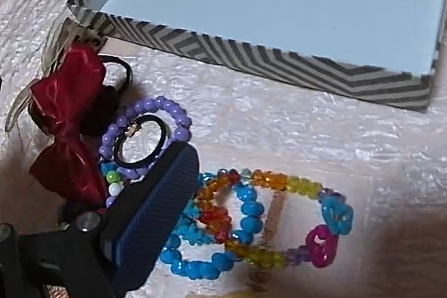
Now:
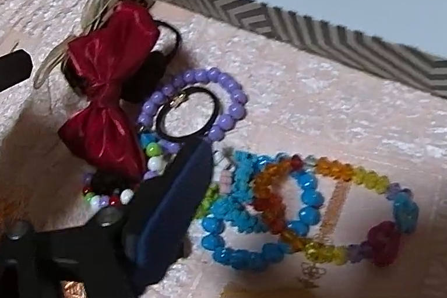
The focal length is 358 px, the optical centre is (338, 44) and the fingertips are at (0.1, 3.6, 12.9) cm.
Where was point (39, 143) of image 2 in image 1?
[16, 183]
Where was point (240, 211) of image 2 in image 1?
[188, 225]
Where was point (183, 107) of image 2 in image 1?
[137, 136]
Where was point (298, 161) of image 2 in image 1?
[235, 175]
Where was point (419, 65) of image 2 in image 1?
[337, 74]
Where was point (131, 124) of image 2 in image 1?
[91, 155]
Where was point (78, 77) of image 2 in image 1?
[43, 117]
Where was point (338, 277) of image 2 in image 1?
[282, 280]
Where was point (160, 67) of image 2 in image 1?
[114, 100]
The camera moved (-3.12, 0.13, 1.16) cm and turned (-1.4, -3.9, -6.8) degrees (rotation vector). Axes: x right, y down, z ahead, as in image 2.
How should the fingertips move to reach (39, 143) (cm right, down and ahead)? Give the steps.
In image 1: (16, 183)
Lens distortion: too large to triangulate
Depth ≈ 19.8 cm
Right of the camera ≈ -23.3 cm
Down from the camera ≈ 7.7 cm
From the fingertips = (right, down, depth) - fingertips = (-23.3, 7.7, 19.8) - (0.1, 3.6, 12.9) = (-23.4, 4.1, 6.9) cm
Between the fingers? no
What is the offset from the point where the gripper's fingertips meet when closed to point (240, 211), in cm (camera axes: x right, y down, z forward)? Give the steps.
In image 1: (188, 225)
Lens distortion: too large to triangulate
Depth ≈ 15.9 cm
Right of the camera ≈ -4.9 cm
Down from the camera ≈ 8.3 cm
From the fingertips = (right, down, depth) - fingertips = (-4.9, 8.3, 15.9) - (0.1, 3.6, 12.9) = (-5.0, 4.7, 3.0) cm
Between the fingers? no
